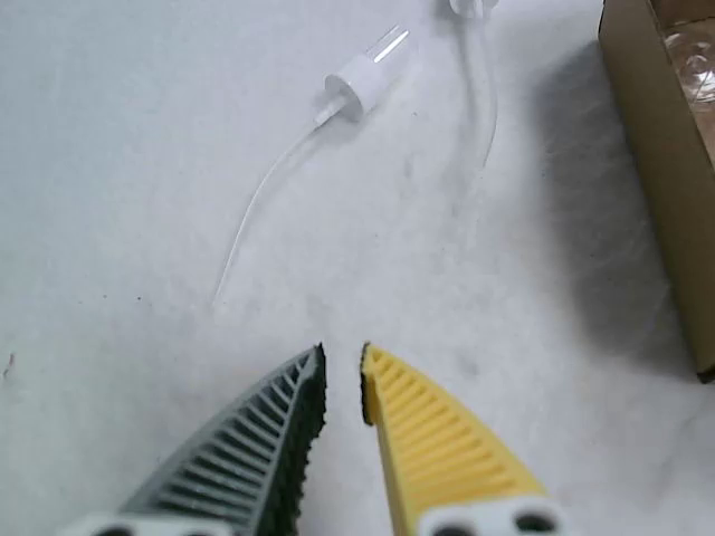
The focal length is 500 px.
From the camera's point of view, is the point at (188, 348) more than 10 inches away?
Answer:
No
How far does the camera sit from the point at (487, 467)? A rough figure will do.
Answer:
4 inches
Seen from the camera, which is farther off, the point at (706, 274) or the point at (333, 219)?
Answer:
The point at (333, 219)
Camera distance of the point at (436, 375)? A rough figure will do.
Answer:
7 inches
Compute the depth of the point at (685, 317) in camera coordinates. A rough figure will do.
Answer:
6 inches
